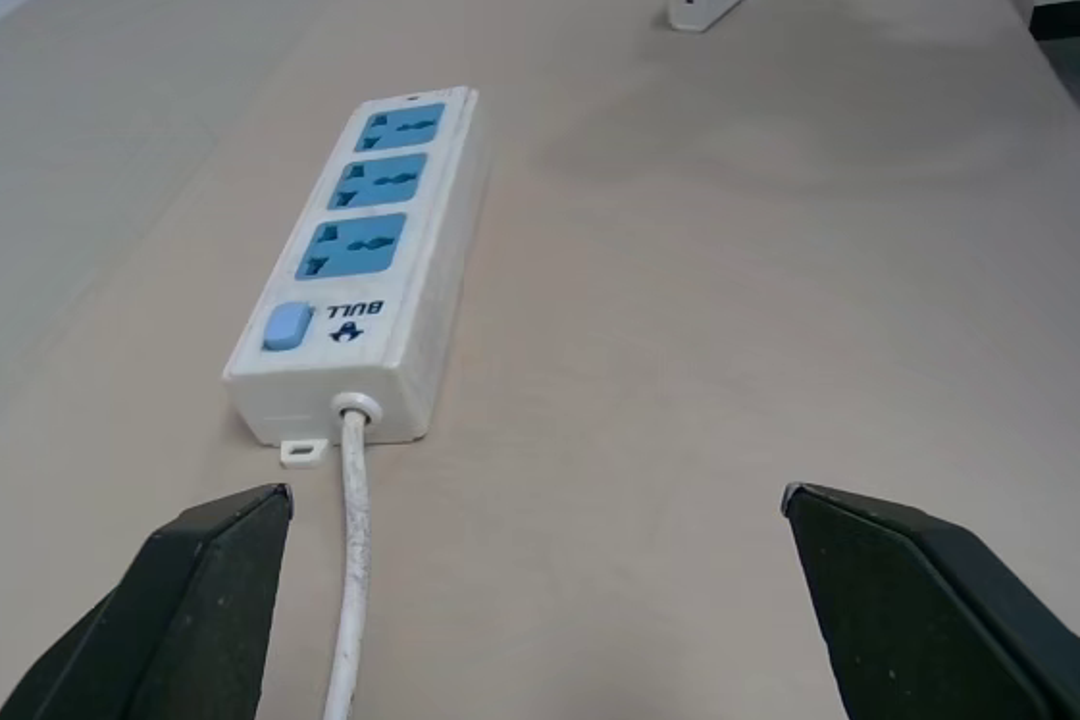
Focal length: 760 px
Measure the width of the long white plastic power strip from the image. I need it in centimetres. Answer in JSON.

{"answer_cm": 6.4}

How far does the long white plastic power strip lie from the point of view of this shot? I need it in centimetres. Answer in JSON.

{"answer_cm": 24.3}

